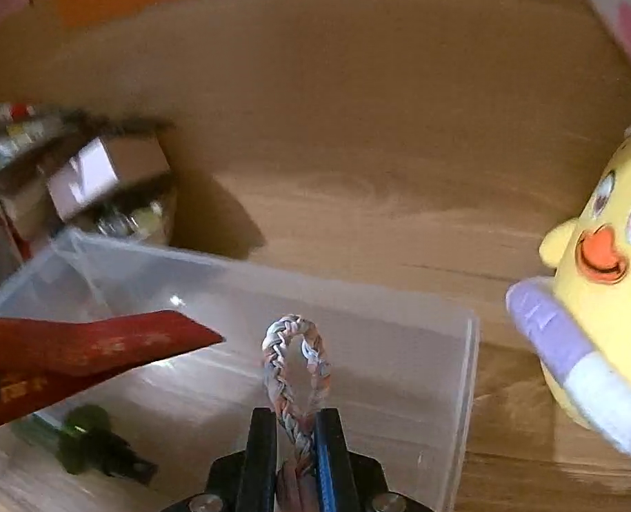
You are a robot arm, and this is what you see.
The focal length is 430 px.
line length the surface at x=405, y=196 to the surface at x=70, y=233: 24 cm
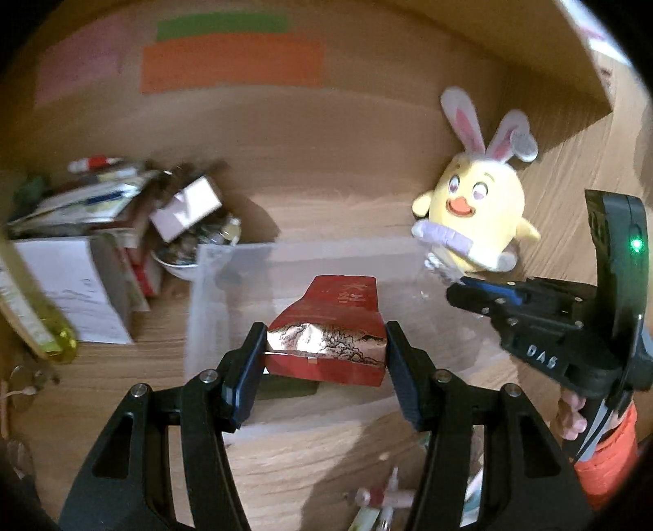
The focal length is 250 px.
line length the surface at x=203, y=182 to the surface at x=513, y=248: 42 cm
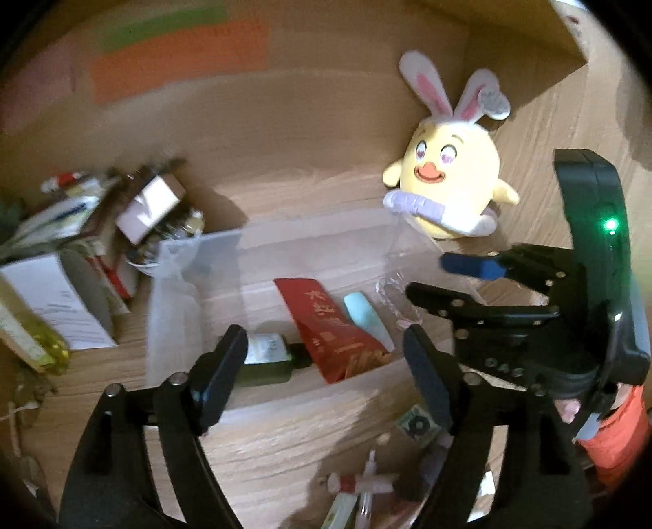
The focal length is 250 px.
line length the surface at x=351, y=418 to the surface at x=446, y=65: 48 cm
